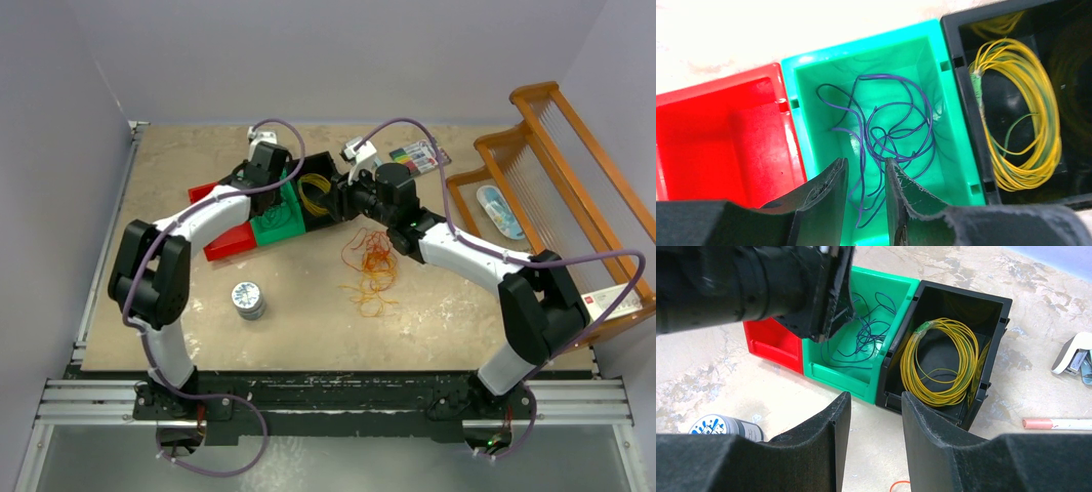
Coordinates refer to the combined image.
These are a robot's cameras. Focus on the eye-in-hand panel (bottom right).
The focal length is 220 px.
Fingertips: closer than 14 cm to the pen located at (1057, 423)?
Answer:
Nope.
